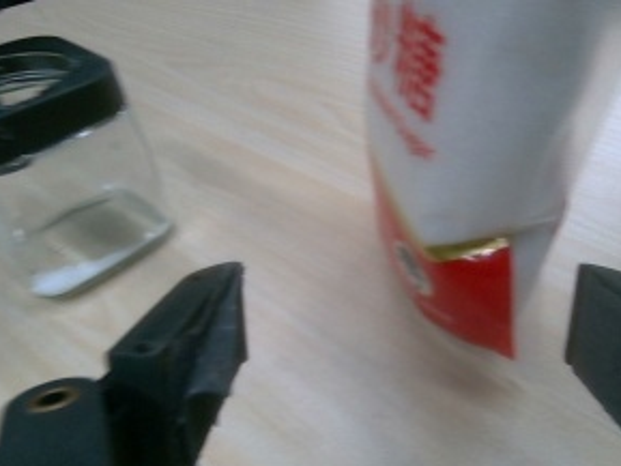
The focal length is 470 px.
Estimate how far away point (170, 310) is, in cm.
7.6
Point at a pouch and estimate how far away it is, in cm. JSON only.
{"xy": [467, 162], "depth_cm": 11.3}
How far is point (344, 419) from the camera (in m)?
0.161
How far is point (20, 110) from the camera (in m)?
0.155
